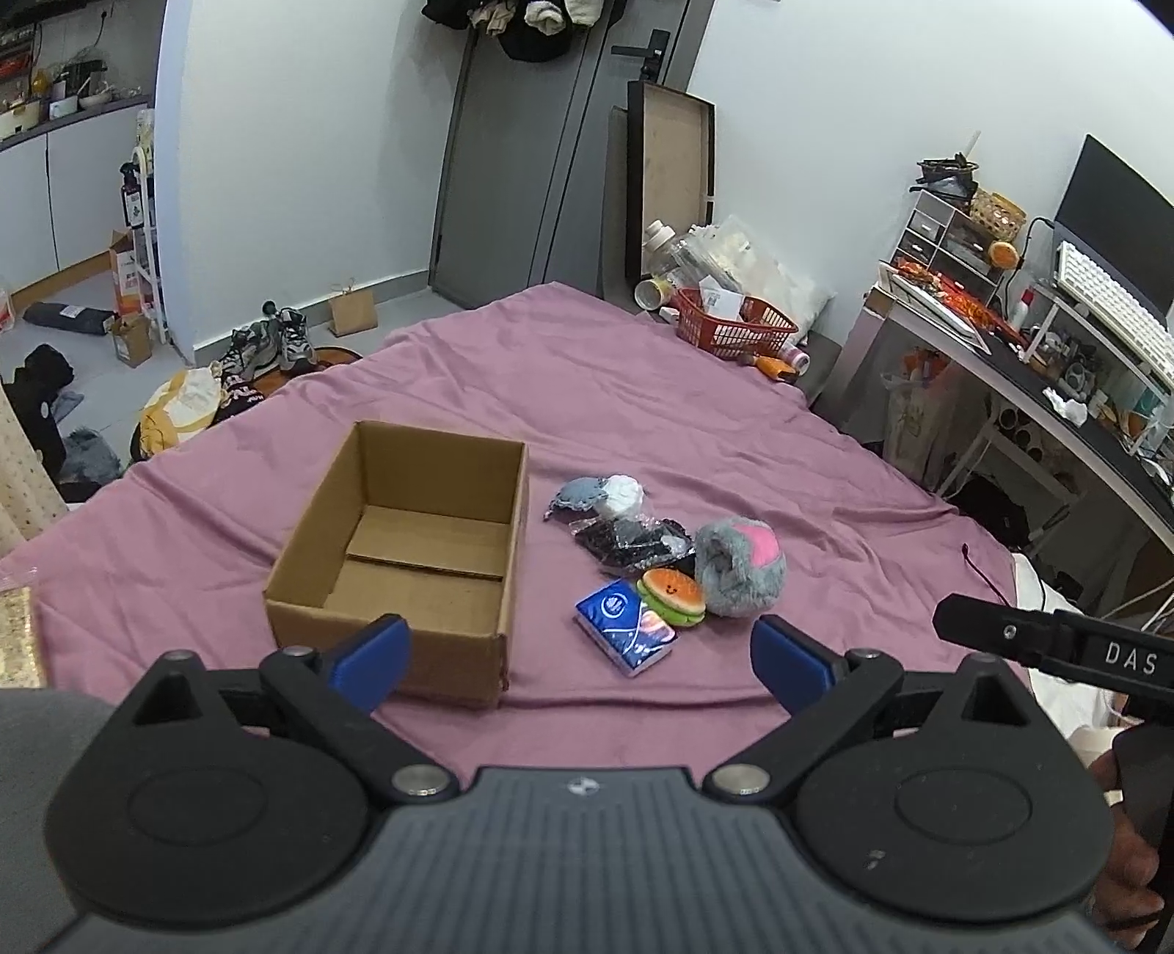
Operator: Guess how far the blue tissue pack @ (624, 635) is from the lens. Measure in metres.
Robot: 0.399 m.
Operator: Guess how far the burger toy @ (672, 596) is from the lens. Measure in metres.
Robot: 0.424 m.
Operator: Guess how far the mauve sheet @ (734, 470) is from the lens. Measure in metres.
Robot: 0.615 m.
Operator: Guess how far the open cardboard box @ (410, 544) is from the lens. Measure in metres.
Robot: 0.451 m.
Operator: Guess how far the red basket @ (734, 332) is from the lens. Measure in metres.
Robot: 0.842 m.
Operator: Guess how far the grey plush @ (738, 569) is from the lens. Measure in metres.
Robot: 0.409 m.
